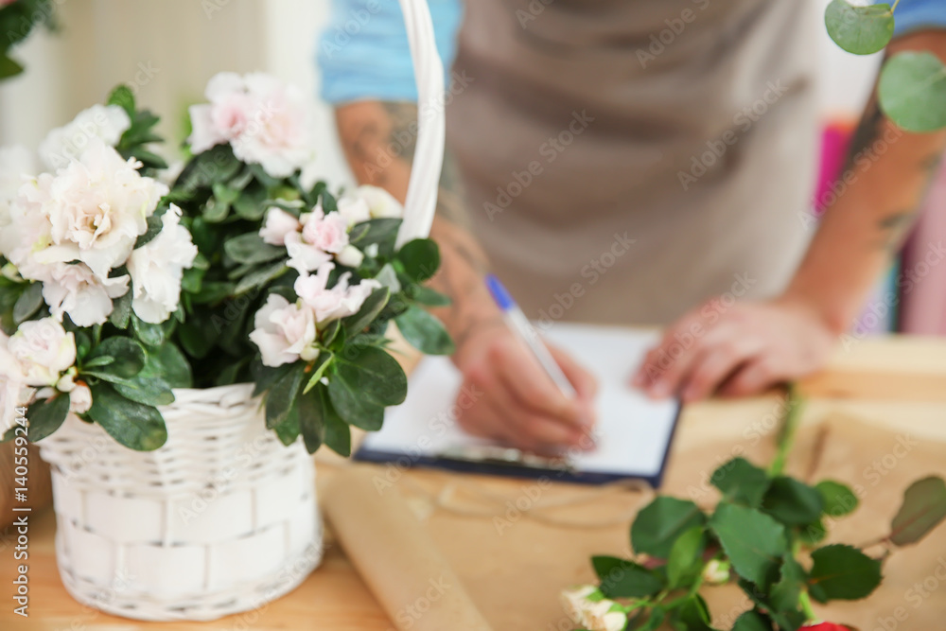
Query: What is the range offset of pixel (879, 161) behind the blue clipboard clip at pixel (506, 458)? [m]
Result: 0.177m
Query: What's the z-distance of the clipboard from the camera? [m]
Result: 0.920m
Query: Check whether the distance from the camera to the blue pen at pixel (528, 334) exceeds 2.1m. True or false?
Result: False
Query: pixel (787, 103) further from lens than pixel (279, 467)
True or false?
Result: True
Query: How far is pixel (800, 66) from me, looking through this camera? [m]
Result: 1.249m
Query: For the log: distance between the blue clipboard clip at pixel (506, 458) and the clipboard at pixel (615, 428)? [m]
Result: 0.093m
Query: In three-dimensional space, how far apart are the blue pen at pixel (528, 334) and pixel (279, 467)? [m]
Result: 0.296m
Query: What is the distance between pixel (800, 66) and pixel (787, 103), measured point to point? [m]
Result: 0.038m
